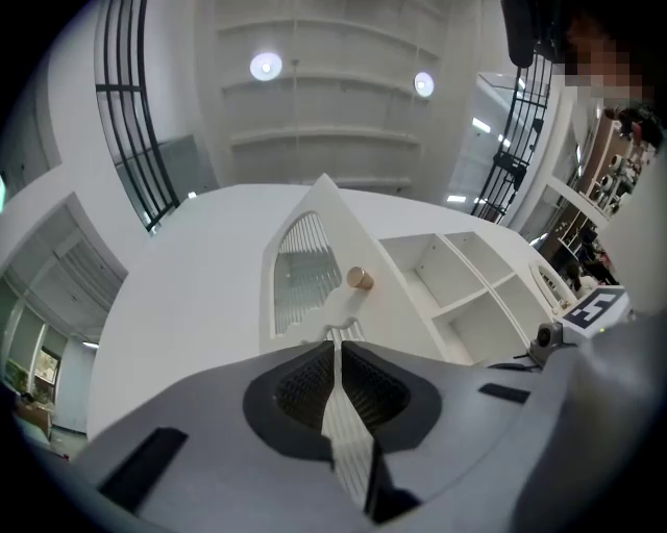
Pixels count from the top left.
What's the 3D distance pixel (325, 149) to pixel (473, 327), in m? Estimated: 4.495 meters.
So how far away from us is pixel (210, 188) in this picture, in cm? Depth: 247.5 centimeters.
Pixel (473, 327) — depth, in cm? 45.8 centimeters, roughly.
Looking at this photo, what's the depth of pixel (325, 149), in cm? Depth: 351.4 centimeters.
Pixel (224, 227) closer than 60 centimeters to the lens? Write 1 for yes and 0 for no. 0
